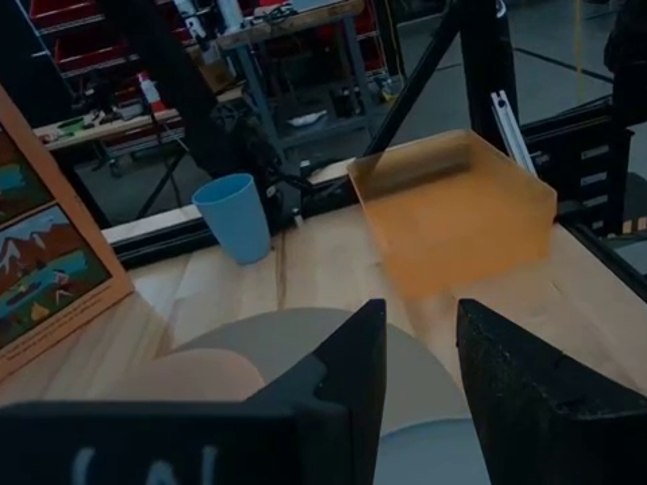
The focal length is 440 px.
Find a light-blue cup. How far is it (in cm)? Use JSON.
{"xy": [227, 201], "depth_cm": 53.4}
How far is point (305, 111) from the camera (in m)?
3.199
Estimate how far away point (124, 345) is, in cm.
49.8
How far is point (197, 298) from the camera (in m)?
0.546
